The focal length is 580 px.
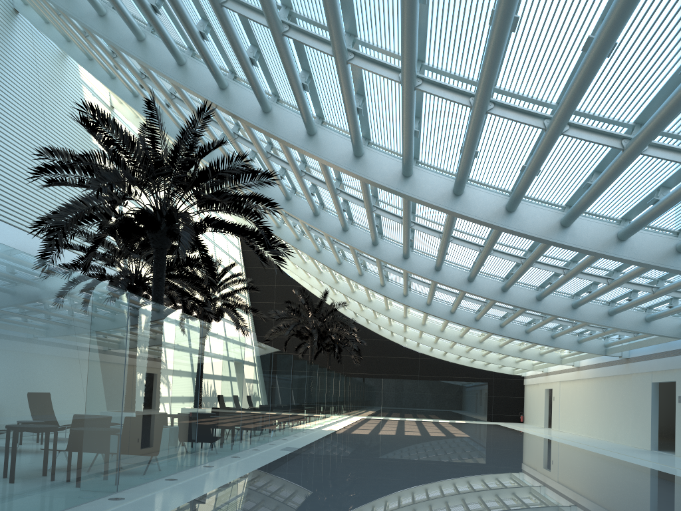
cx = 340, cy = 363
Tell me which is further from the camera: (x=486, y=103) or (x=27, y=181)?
(x=27, y=181)

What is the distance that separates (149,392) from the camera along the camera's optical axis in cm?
846

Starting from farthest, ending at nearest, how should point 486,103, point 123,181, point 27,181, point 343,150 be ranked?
point 27,181 > point 343,150 > point 123,181 > point 486,103

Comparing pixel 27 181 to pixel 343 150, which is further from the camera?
pixel 27 181

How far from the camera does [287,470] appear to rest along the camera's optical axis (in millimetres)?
10882

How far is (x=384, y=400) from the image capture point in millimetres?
39587

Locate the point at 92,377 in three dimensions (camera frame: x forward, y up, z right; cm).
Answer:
(688, -17, -295)

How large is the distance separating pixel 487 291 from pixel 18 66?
15702 millimetres

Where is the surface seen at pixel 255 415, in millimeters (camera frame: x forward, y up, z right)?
(14481, -1300, -2134)

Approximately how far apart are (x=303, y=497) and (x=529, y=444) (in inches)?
552

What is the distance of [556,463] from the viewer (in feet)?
46.6

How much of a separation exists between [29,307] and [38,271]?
0.39 meters

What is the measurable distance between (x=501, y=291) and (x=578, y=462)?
495 centimetres

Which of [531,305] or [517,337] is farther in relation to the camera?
[517,337]

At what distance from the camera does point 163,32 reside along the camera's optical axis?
9.91m

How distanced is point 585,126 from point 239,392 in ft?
28.6

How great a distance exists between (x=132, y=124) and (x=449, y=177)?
20.8m

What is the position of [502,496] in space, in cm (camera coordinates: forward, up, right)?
(893, -204, 249)

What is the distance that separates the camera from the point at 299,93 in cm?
907

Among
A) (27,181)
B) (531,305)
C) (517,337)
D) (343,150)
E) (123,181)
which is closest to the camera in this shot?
(123,181)

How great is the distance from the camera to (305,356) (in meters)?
41.7

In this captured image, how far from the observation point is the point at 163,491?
7954mm

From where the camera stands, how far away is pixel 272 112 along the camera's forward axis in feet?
34.8
